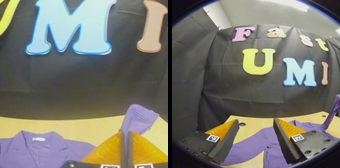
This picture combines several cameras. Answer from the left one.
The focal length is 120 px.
Input: Estimate the camera's range to the spot at <45, 58>. (in millimetres) Just the number.
Output: 455
Input: closer one? the spot at <100, 140> / the spot at <117, 162>
Output: spot at <117, 162>
Input: Work out how far the spot at <70, 145> is from the camera's viewpoint. (in millimetres) Just the number.
Output: 394
Input: Need depth of the spot at <159, 131> from the camera. (in millimetres) Just the number.
Output: 423
Input: checking depth order, the spot at <69, 4> or the spot at <71, 103> nearer the camera?
Output: spot at <69, 4>
Input: The spot at <71, 103> from the spot at <117, 162>, distance (millimetres)? Just the number.
Output: 467
Input: How long would a straight line from the spot at <45, 58> to the spot at <69, 4> be (millimetres)? Just the number.
Output: 255
